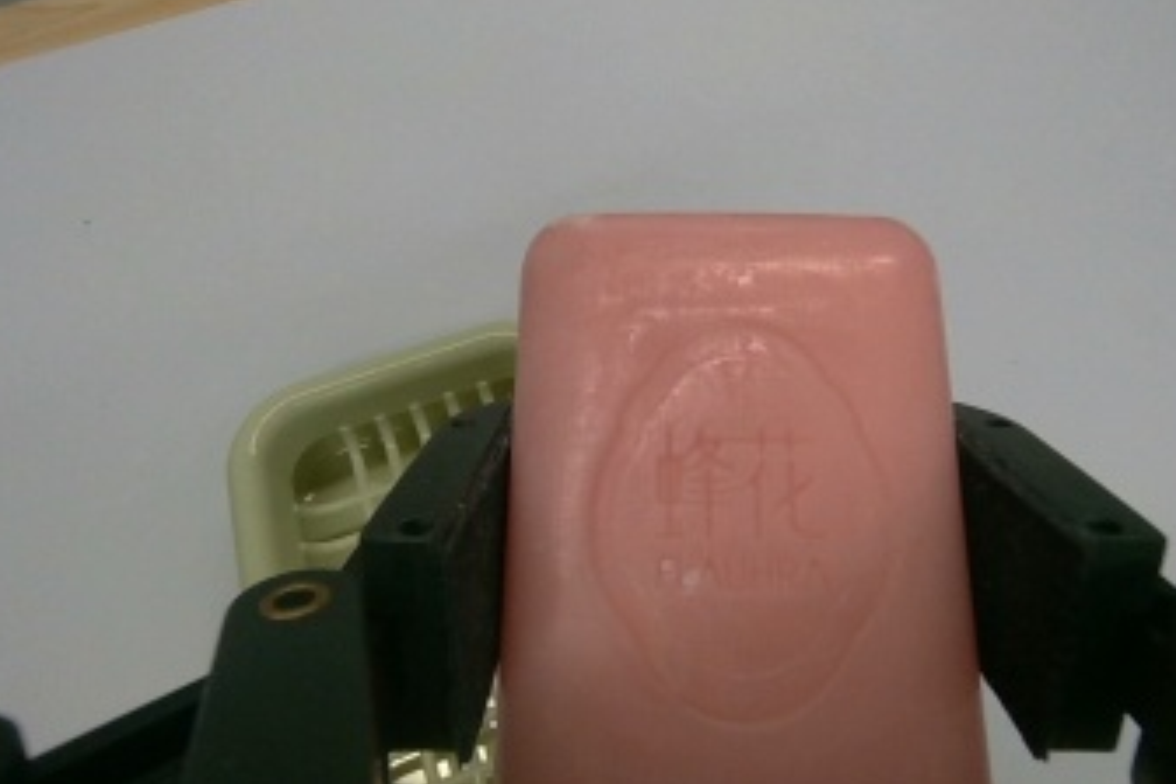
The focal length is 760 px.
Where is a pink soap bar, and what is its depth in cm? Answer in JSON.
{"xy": [740, 684], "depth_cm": 7.0}
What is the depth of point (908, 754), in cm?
7.1
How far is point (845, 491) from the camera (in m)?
0.075
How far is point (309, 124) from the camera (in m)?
0.258
